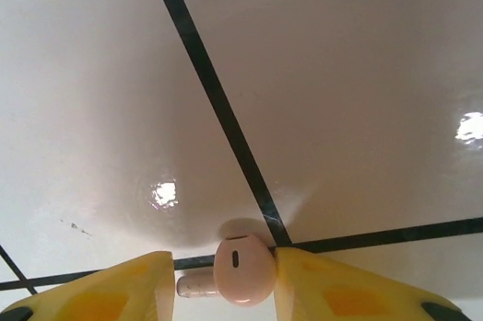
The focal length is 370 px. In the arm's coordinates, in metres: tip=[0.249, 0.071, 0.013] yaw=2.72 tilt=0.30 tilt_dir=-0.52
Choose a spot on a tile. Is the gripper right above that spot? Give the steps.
Tile: pixel (70, 123)
Going straight down, the gripper lands at: (222, 268)
Error right in the image ~ -0.040 m
Error up in the image ~ 0.036 m
Image right, in the arm's axes = (cos(yaw), sin(yaw)) = (cos(2.72), sin(2.72)) = (-0.912, 0.409)
Image up, in the arm's axes = (-sin(yaw), cos(yaw)) = (-0.409, -0.912)
Move = error right * image right + error up * image up = -0.040 * (-0.912, 0.409) + 0.036 * (-0.409, -0.912) = (0.022, -0.049) m
Goal = tip + move = (0.249, 0.071) + (0.022, -0.049) = (0.271, 0.022) m
Length of the move = sqrt(0.022**2 + (-0.049)**2) = 0.054 m
Lined up (within 0.02 m)? 0.054 >= 0.02, so no
